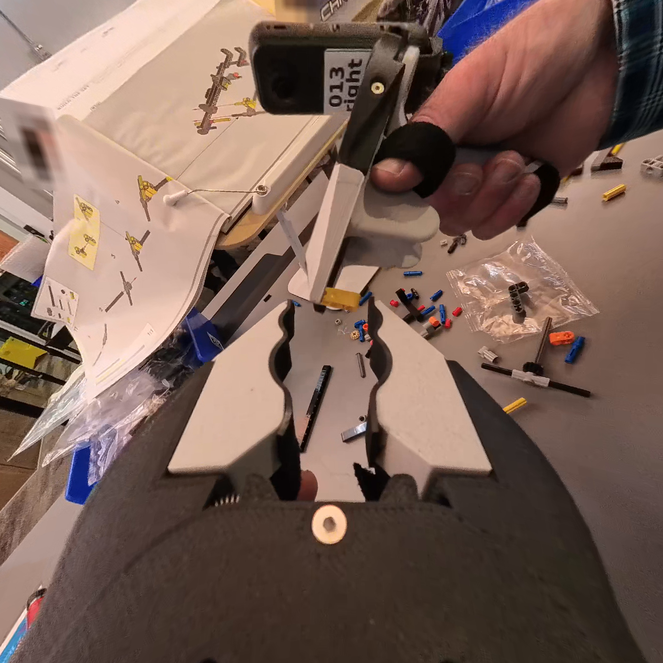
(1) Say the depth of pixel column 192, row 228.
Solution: 27.9 centimeters.
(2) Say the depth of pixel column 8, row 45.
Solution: 272.4 centimeters.
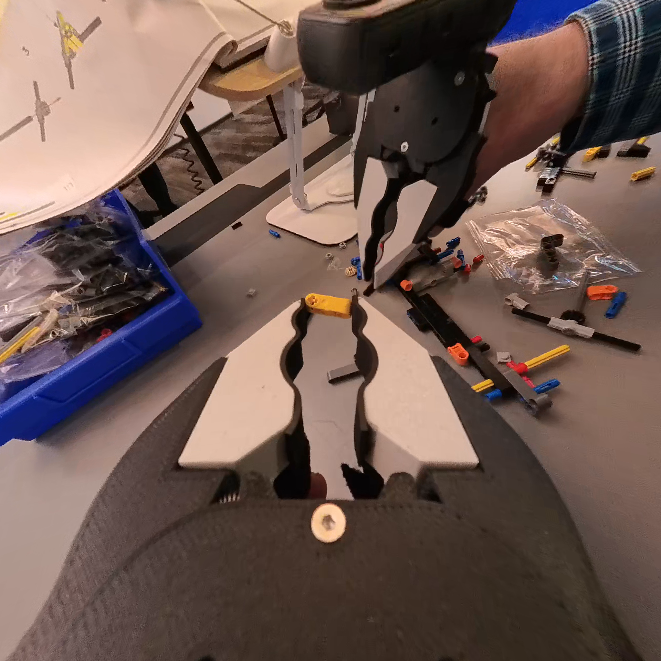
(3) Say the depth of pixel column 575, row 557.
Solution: 4.8 centimeters.
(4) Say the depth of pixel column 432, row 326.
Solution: 21.6 centimeters.
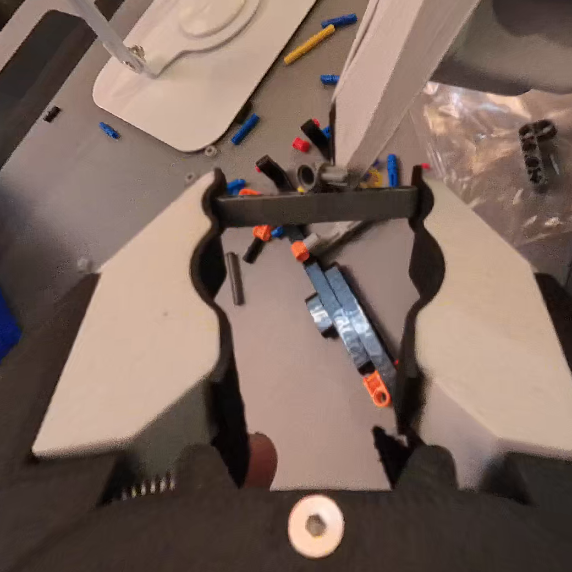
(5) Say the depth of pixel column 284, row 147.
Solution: 26.8 centimeters.
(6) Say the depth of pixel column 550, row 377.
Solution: 7.0 centimeters.
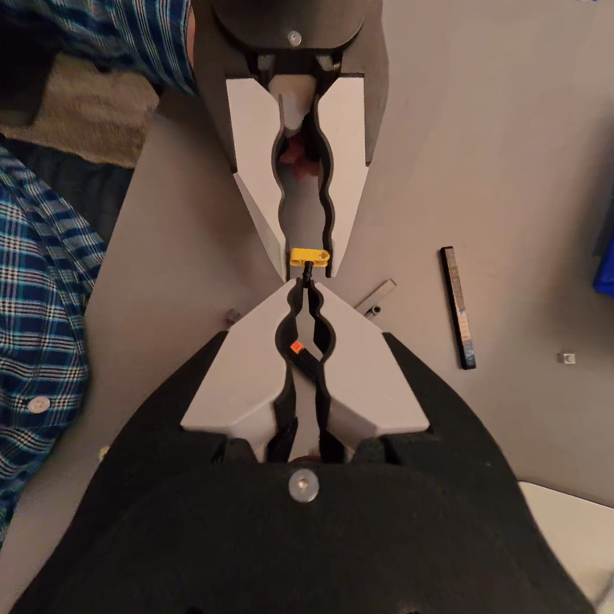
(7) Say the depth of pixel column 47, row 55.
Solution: 105.9 centimeters.
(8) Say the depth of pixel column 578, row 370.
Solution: 20.9 centimeters.
